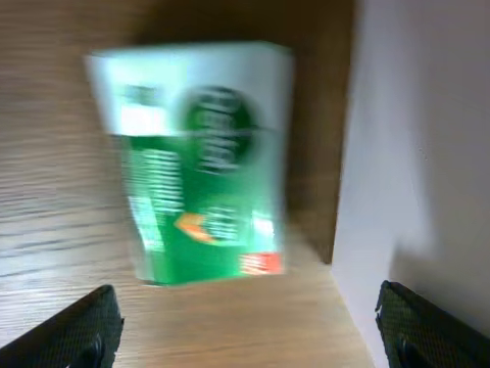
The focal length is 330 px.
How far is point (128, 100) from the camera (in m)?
0.100
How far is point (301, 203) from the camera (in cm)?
15.1
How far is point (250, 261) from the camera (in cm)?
12.9
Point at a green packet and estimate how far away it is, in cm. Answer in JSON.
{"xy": [194, 98], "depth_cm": 10.1}
